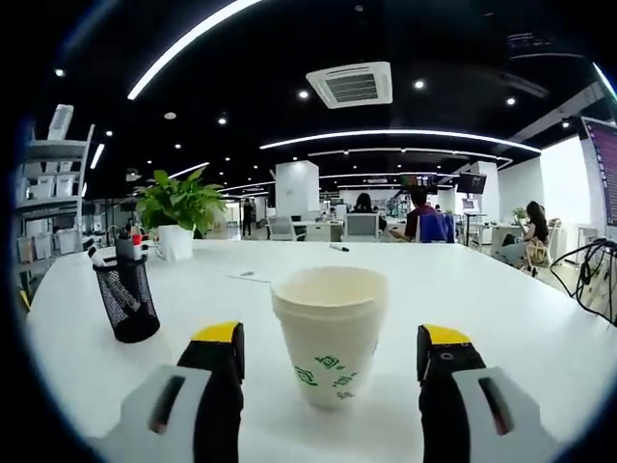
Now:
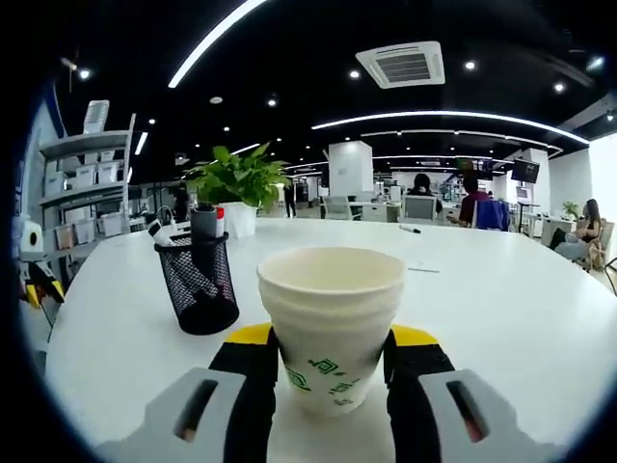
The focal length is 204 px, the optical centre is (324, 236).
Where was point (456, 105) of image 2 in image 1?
[403, 123]
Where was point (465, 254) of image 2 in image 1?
[388, 269]
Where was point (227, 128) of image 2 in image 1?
[178, 146]
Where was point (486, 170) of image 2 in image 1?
[431, 185]
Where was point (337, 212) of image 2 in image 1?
[282, 233]
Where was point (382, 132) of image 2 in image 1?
[329, 152]
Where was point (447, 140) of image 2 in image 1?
[394, 158]
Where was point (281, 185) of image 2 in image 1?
[215, 208]
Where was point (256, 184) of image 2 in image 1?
[192, 208]
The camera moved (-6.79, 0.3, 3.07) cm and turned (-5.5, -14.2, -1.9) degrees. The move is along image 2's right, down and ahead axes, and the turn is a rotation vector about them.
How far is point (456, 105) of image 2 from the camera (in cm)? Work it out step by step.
In image 1: (403, 123)
Lens distortion: too large to triangulate
Estimated depth ≈ 263.4 cm
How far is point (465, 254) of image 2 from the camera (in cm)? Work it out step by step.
In image 1: (388, 269)
Lens distortion: too large to triangulate
Estimated depth ≈ 40.3 cm
